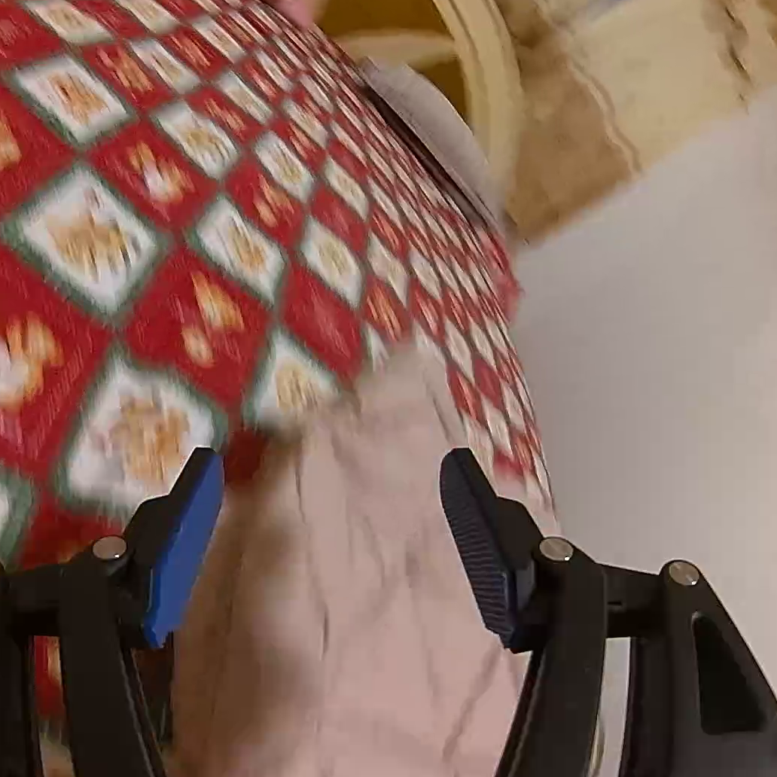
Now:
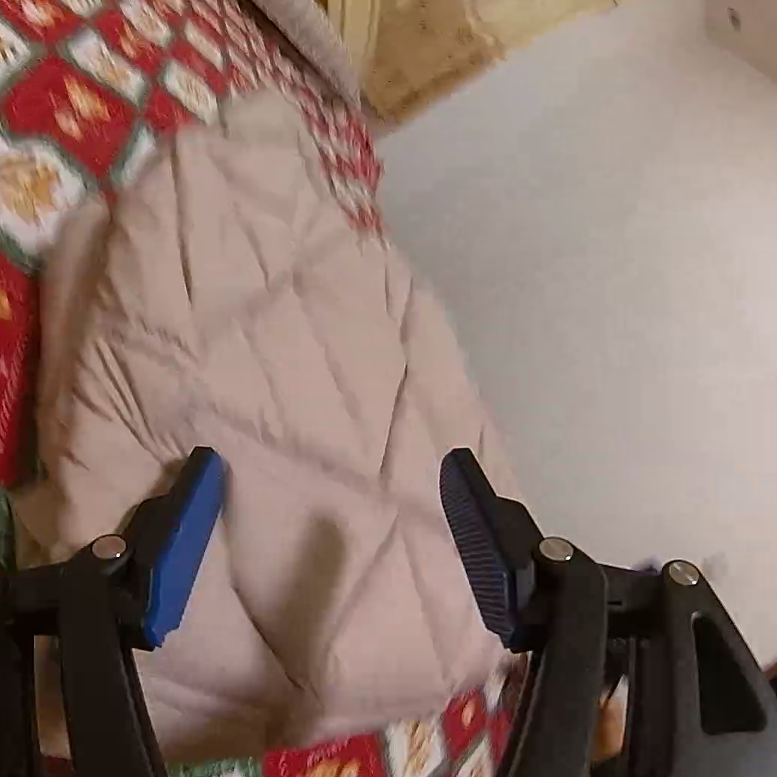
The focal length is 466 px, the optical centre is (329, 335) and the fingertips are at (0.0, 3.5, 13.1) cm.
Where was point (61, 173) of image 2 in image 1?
[189, 416]
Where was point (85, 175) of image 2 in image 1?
[214, 410]
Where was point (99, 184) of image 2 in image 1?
[230, 421]
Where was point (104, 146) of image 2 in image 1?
[235, 368]
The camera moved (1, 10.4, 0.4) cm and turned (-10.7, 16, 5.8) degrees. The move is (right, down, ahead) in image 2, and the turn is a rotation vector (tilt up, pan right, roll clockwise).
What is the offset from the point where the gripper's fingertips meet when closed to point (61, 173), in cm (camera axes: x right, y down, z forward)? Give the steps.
In image 1: (189, 416)
Lens distortion: too large to triangulate
Estimated depth ~ 22.1 cm
Right of the camera ~ -15.2 cm
Down from the camera ~ -9.2 cm
Offset = (right, down, depth) - fingertips = (-15.2, -9.2, 22.1) - (0.0, 3.5, 13.1) = (-15.2, -12.7, 9.0) cm
If I closed now, would that point be between the fingertips? no
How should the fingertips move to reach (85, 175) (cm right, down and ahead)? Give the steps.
In image 1: (214, 410)
Lens distortion: too large to triangulate
Estimated depth ~ 23.9 cm
Right of the camera ~ -14.6 cm
Down from the camera ~ -9.6 cm
Offset = (right, down, depth) - fingertips = (-14.6, -9.6, 23.9) - (0.0, 3.5, 13.1) = (-14.6, -13.1, 10.8) cm
If I closed now, would that point be between the fingertips? no
